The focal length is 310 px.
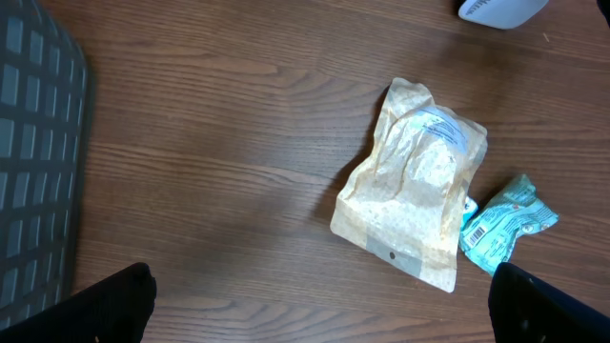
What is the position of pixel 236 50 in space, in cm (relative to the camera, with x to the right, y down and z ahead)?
(-8.3, -14.6, 36.8)

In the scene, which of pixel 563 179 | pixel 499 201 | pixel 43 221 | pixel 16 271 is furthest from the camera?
pixel 563 179

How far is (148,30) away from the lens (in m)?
0.35

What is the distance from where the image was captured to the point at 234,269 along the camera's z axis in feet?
1.19

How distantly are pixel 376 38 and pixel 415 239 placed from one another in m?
0.25

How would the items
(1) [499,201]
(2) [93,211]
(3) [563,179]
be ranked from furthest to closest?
1. (3) [563,179]
2. (1) [499,201]
3. (2) [93,211]

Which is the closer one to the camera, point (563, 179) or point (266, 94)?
point (266, 94)

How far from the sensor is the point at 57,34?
26.4 cm

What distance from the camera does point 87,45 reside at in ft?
1.14

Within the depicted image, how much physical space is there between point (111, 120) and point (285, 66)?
21.0 centimetres

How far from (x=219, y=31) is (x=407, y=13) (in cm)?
23.9

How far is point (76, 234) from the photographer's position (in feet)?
1.12

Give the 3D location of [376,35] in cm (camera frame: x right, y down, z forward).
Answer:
(9.0, -17.3, 39.2)

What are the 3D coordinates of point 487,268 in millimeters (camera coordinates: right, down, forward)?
(228, 121, 386)

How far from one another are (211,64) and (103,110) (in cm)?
13.2

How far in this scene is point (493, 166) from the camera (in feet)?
1.34

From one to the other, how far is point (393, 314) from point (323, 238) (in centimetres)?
13.3

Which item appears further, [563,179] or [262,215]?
[563,179]

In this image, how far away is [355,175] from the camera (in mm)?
346

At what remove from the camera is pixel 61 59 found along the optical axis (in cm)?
27.3

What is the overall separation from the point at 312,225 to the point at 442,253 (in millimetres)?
150

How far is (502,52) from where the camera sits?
415 millimetres
